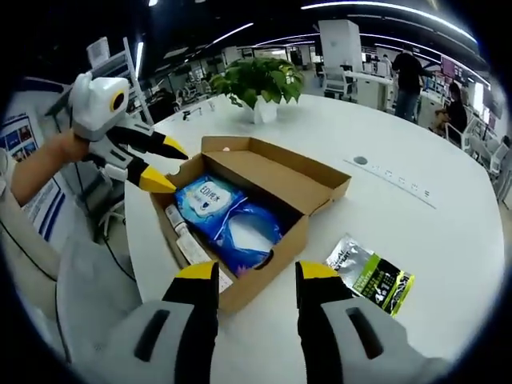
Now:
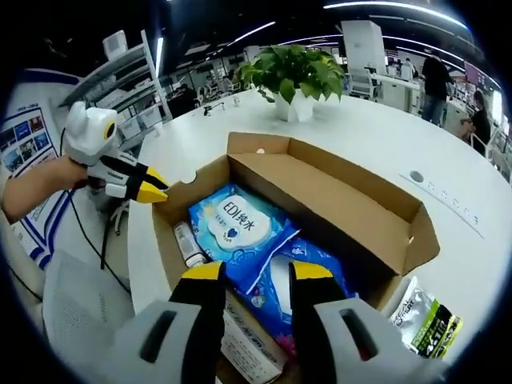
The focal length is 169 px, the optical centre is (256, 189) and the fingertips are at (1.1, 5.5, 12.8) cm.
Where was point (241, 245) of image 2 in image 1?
[211, 211]
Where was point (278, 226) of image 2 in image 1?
[234, 196]
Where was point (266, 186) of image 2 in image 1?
[228, 173]
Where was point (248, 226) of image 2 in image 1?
[216, 199]
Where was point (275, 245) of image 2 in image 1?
[231, 206]
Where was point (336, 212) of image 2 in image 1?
[277, 186]
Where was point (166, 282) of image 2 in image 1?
[164, 242]
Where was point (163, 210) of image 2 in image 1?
[157, 195]
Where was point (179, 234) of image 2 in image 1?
[169, 211]
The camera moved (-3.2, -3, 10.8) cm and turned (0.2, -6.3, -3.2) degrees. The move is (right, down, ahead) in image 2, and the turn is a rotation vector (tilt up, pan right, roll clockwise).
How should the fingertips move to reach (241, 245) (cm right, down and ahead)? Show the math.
Same point in image 1: (211, 211)
Lens distortion: small
With the camera's turn undone = (211, 211) rotated by (-0.2, 6.3, 3.2) degrees = (229, 209)
Parallax in y = 209 - 245 = -36 px
Pixels from centre = 209 - 189 = 20 px
Depth = (focal length * move down - pixels from centre * move ahead) / parallax = (169 * (-3) - 20 * 10.8) / (-36) = (-507 - 216) / (-36) = -723 / (-36) = 20.1 cm
Right of the camera ~ -1.9 cm
Down from the camera ~ 7.0 cm
Offset = (right, down, depth) - fingertips = (-1.9, 7.0, 20.1) - (1.1, 5.5, 12.8) = (-3.0, 1.5, 7.3) cm
Is that point where the fingertips would close? no
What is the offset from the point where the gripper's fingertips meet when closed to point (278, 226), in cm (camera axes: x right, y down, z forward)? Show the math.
Same point in image 1: (234, 196)
Lens distortion: small
With the camera's turn undone = (234, 196) rotated by (-0.2, 6.3, 3.2) degrees = (252, 196)
Parallax in y = 196 - 226 = -30 px
Pixels from centre = 196 - 189 = 7 px
Depth = (focal length * move down - pixels from centre * move ahead) / parallax = (169 * (-3) - 7 * 10.8) / (-30) = (-507 - 75.6) / (-30) = -582.6 / (-30) = 19.4 cm
Right of the camera = (x - centre x) * depth / focal length = (278 - 256) * 19.4 / 169 = 2.5 cm
Down from the camera = (y - centre y) * depth / focal length = (226 - 189) * 19.4 / 169 = 4.2 cm
Offset = (right, down, depth) - fingertips = (2.5, 4.2, 19.4) - (1.1, 5.5, 12.8) = (1.4, -1.3, 6.6) cm
Is that point where the fingertips would close? no
